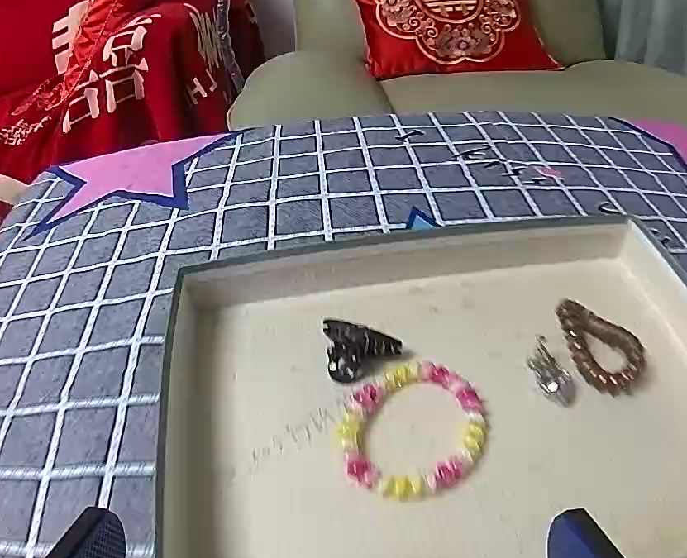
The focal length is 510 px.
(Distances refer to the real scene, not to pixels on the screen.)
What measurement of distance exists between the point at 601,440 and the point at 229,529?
0.177 m

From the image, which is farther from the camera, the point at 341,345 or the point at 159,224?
the point at 159,224

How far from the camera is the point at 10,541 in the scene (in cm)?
18.5

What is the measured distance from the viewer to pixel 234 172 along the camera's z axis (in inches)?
17.16

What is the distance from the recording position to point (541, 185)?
1.304 ft

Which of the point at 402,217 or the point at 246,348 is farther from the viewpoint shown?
the point at 402,217

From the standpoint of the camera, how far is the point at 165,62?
2.580 ft

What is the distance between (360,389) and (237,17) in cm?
133.9

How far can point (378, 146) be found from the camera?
456 mm

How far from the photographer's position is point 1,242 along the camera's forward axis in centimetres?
38.5

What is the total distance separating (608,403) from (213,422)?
0.199 metres

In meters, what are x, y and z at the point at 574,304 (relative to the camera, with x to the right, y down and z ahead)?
(0.127, 0.010, 0.260)

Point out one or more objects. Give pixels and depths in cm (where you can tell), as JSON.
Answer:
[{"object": "cream tray", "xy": [645, 251], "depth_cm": 29.0}, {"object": "silver pendant", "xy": [551, 373], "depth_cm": 23.9}, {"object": "grey checked cloth", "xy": [66, 379], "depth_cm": 26.3}, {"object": "brown coil hair tie", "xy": [603, 348]}]

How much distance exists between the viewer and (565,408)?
22.9 cm

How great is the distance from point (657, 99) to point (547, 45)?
321 mm

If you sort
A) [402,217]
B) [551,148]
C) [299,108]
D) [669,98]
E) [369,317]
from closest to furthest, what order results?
[369,317]
[402,217]
[551,148]
[299,108]
[669,98]

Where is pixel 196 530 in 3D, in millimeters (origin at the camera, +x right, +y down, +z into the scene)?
(-62, 103, 188)

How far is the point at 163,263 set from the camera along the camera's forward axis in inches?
13.39
